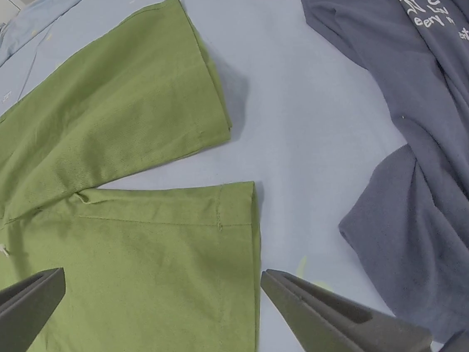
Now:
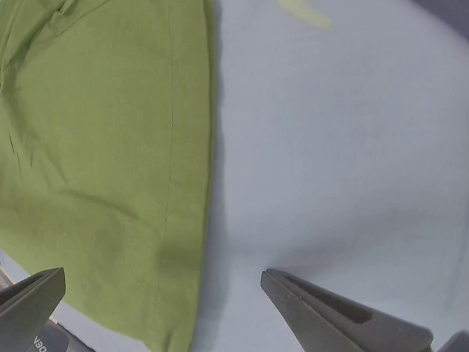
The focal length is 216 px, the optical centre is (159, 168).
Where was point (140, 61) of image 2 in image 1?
[185, 323]
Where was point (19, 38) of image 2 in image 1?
[32, 202]
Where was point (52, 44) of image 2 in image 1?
[72, 231]
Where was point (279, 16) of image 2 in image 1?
hidden
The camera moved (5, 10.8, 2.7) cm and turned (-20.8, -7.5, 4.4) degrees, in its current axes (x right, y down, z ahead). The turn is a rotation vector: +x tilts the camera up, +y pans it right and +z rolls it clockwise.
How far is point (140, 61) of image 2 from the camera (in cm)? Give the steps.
Same point in image 1: (185, 323)
Lens distortion: too large to triangulate
Depth ≈ 11.5 cm
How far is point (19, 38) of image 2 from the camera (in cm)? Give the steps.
Same point in image 1: (32, 202)
Lens distortion: too large to triangulate
Depth ≈ 18.6 cm
